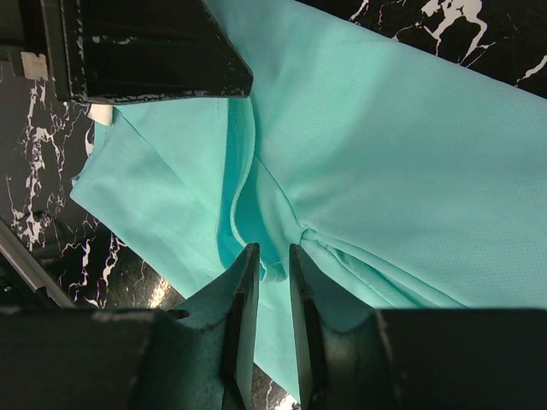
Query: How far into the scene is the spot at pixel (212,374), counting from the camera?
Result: ~55 mm.
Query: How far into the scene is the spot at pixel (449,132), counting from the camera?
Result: ~153 mm.
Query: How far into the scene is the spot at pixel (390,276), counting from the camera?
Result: ~178 mm.
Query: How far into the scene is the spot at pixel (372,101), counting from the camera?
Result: ~167 mm.
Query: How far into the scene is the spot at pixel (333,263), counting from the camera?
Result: ~197 mm.
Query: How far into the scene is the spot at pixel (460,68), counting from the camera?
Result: ~150 mm.
